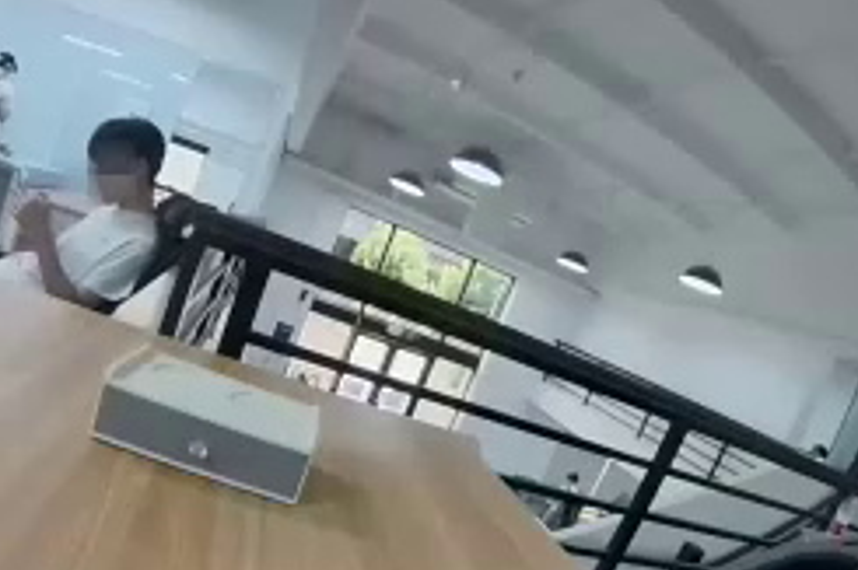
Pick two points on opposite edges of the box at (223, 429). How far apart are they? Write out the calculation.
Real size ≈ 24.9 cm
Edge pixels: (102, 386), (310, 460)
Apparent size = √((310 − 102)² + (460 − 386)²) = 221 px
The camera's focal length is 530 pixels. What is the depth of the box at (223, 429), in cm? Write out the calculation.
Depth = focal length × real size / apparent size = 530 × 24.9 / 221 = 59.7 cm
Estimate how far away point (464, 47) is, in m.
4.88
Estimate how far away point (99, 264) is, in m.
1.29
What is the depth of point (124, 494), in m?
0.48
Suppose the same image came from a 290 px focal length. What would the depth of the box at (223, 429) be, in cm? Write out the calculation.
Depth = focal length × real size / apparent size = 290 × 24.9 / 221 = 32.7 cm
